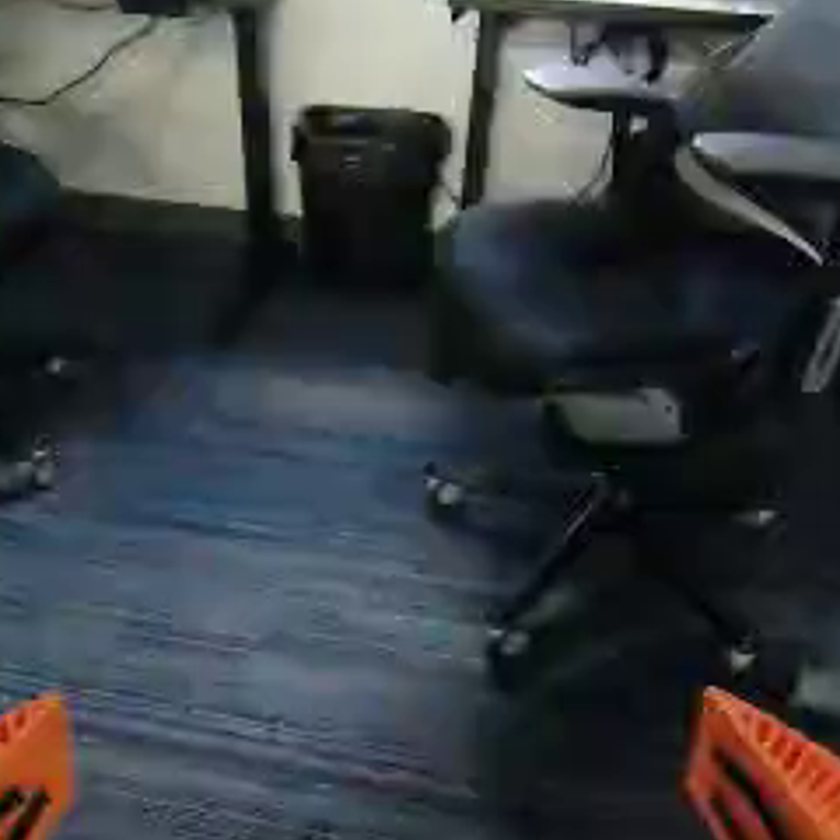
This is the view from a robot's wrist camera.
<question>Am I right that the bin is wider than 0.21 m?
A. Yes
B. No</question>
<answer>A</answer>
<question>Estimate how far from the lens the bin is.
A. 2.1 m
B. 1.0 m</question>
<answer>A</answer>
